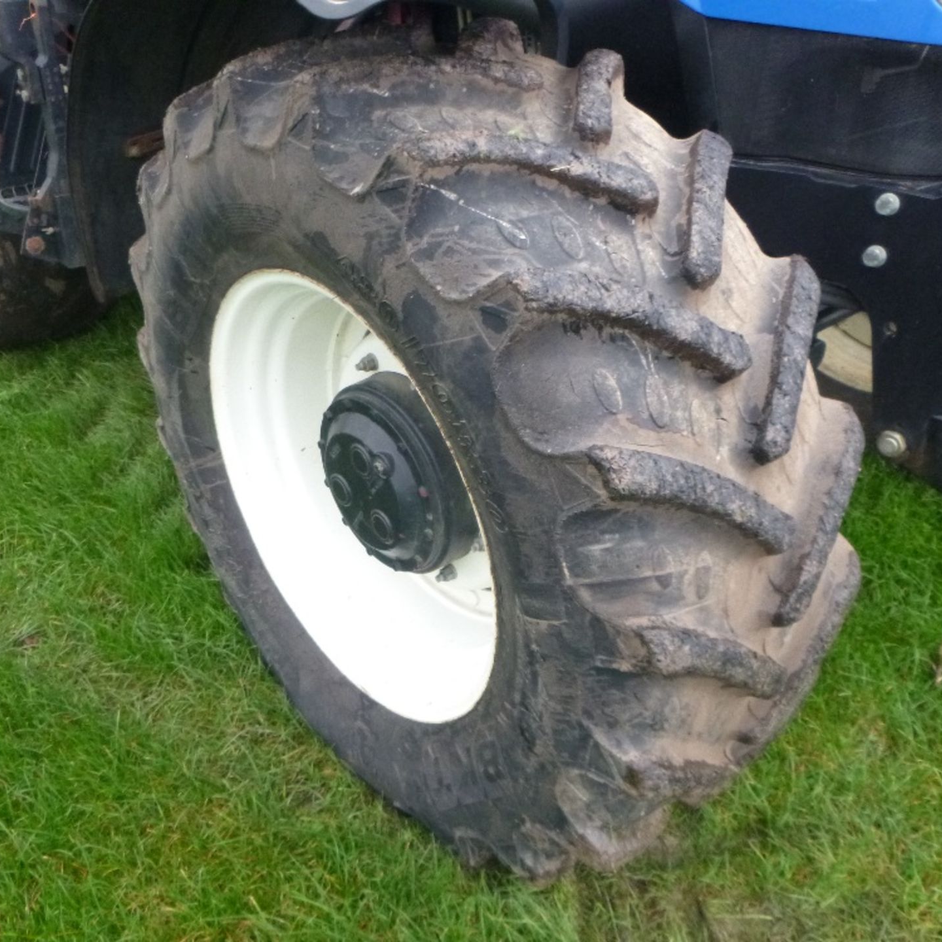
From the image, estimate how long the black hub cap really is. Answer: It comes to about 0.32 meters.
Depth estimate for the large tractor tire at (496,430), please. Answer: Maybe 2.21 meters.
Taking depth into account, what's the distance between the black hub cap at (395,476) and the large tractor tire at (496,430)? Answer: Close to 0.45 meters.
